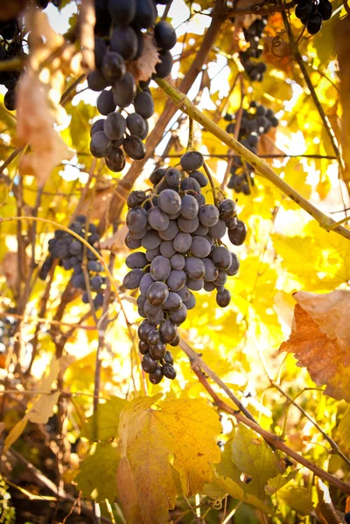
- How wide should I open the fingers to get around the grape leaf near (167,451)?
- Approximately 9.0cm
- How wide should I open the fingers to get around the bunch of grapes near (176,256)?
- Approximately 9.5cm
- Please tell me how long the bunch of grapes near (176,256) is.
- Approximately 20.0cm
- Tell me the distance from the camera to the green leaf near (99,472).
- Approximately 57.1cm
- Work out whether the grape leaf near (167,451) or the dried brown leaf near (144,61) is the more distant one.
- The grape leaf
